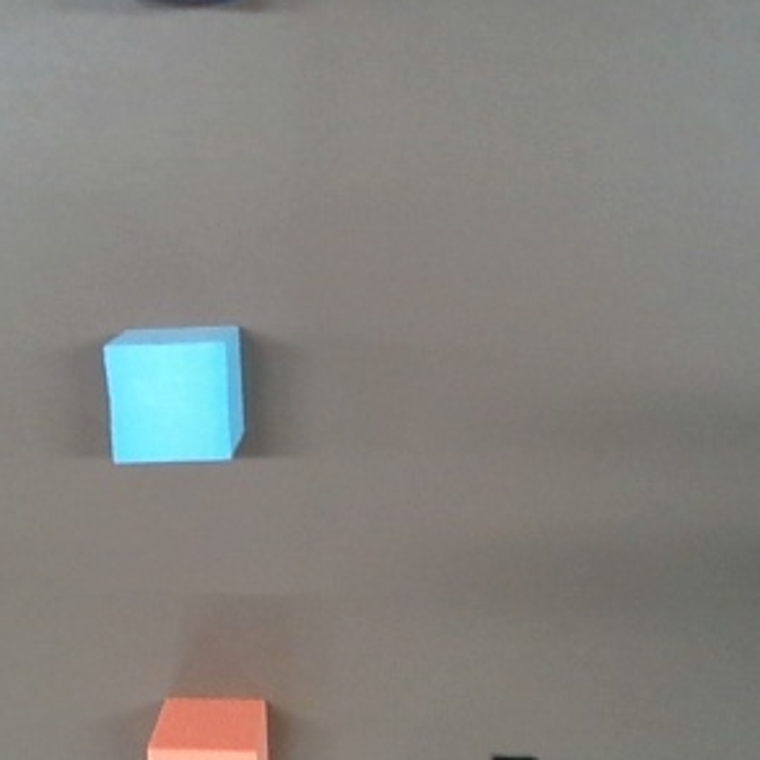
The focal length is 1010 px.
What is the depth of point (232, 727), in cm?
56.7
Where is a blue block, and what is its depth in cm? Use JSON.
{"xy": [172, 377], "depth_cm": 48.8}
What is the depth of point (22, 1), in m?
0.52
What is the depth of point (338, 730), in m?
0.59
